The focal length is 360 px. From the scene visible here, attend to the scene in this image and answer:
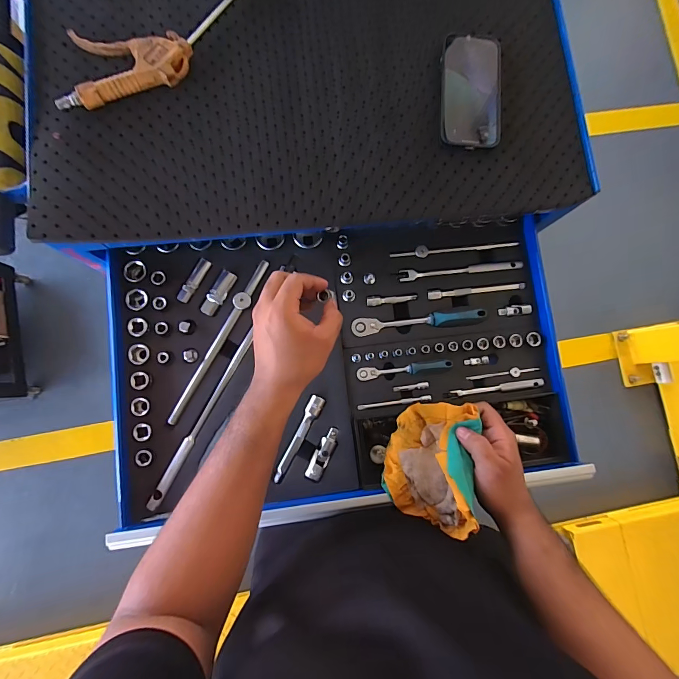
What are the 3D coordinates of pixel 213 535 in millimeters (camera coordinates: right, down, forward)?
(-112, 174, 323)

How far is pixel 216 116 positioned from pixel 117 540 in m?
0.529

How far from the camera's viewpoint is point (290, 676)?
7.98 inches

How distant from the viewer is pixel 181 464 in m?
0.471

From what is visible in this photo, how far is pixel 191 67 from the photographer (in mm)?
452

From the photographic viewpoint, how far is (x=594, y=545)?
1277 mm

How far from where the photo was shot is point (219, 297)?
0.498 meters

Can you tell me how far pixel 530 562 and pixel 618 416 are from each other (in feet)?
5.055

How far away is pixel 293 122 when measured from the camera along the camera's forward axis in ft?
1.500

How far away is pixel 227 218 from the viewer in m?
0.432

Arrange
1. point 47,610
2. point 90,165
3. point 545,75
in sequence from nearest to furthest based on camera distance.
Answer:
point 90,165, point 545,75, point 47,610

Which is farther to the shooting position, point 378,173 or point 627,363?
point 627,363

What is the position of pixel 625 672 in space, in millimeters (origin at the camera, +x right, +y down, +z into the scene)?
(241, 281, 307)

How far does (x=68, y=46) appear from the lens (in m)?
0.447

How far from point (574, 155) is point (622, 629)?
20.56 inches

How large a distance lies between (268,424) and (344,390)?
0.153m

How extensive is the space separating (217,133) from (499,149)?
1.158 ft

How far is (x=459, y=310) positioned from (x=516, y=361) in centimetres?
10.6

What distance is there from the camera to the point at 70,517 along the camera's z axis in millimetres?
1421

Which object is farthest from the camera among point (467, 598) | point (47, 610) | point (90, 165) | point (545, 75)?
point (47, 610)

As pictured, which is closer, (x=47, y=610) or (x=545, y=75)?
(x=545, y=75)

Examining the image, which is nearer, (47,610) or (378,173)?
(378,173)

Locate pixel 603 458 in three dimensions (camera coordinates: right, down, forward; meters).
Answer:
(1.191, 0.536, 1.640)
